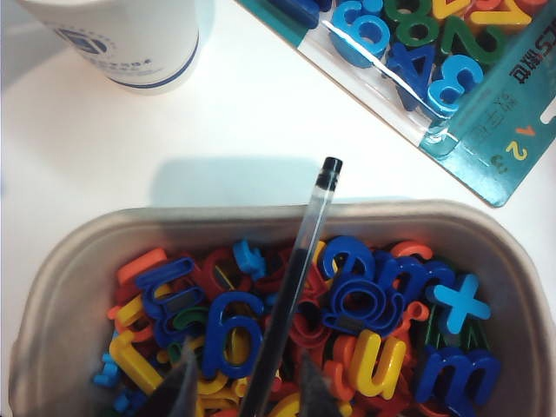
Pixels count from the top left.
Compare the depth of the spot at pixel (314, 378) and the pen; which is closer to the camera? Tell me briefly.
The nearer one is the spot at pixel (314, 378).
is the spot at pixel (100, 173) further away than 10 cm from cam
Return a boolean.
True
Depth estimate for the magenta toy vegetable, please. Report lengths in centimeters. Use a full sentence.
I'd need a view that shows the magenta toy vegetable, and this one doesn't.
